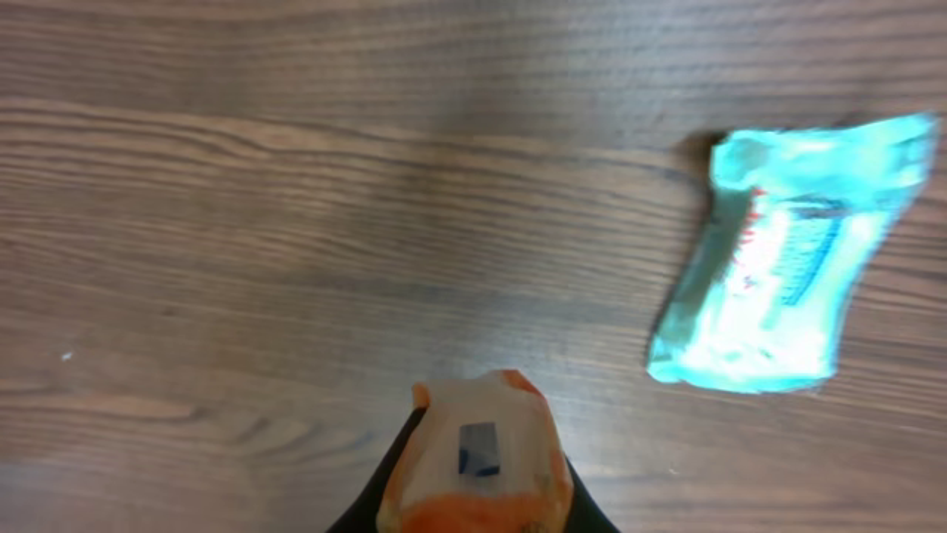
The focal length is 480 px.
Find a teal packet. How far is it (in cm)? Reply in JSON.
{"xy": [817, 187], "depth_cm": 17.0}
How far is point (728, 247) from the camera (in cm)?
18.5
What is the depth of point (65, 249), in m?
0.252
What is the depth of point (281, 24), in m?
0.205
